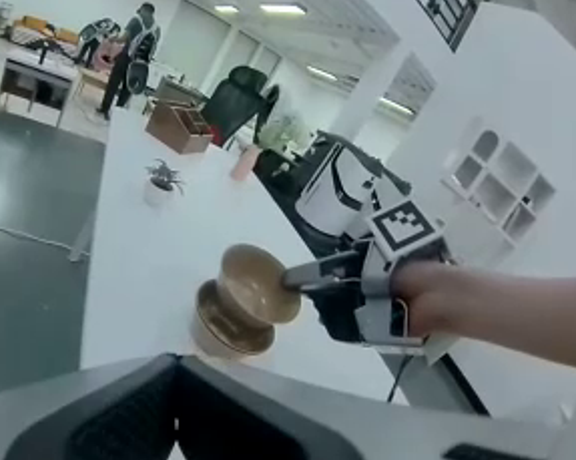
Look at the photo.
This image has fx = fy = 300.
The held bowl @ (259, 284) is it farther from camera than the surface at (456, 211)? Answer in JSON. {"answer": false}
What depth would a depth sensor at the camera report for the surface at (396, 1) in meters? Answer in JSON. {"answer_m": 2.819}
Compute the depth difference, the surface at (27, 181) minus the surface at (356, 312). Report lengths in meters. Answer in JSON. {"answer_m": 0.969}
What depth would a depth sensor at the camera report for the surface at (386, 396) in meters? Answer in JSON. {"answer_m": 0.566}
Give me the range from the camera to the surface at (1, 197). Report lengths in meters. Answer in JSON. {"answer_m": 1.091}
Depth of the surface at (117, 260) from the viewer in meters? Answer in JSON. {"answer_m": 0.382}
